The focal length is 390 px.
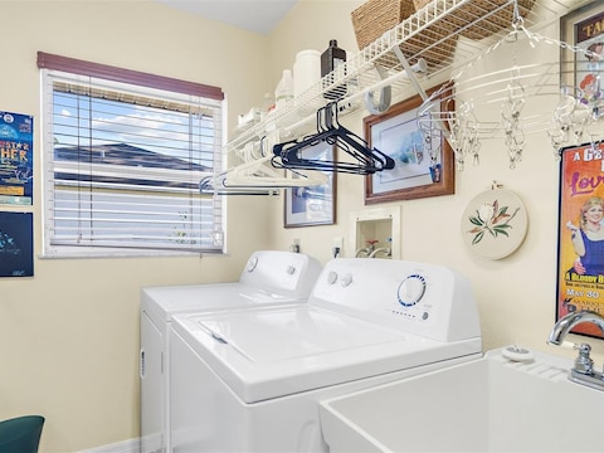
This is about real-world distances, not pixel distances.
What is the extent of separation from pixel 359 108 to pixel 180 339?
1.26 metres

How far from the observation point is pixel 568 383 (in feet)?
2.98

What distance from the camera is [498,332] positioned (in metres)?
1.20

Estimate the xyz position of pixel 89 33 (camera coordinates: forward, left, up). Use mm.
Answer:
(2171, 1173, 1070)

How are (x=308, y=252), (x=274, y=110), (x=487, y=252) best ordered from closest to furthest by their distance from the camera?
(x=487, y=252), (x=274, y=110), (x=308, y=252)

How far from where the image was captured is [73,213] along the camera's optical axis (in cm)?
215

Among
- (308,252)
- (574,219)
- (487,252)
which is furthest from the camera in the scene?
(308,252)

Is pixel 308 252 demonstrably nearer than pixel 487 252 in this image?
No

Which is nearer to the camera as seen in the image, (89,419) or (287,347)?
(287,347)

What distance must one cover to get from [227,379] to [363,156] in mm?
1008

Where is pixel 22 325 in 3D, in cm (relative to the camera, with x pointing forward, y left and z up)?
(199, 141, -50)

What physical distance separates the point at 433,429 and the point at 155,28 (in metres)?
2.49

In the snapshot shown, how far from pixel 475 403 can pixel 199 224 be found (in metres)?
1.88

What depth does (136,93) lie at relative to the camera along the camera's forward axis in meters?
2.32

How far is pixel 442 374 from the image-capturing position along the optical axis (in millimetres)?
999

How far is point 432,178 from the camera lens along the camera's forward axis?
4.63 ft

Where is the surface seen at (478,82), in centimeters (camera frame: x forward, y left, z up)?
(126, -58, 47)

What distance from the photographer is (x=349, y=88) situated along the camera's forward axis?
152 centimetres

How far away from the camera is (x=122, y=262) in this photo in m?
2.22

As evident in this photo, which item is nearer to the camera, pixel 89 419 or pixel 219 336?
pixel 219 336

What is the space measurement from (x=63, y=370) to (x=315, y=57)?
204cm

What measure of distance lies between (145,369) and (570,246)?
193 centimetres

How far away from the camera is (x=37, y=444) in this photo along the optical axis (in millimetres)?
1884
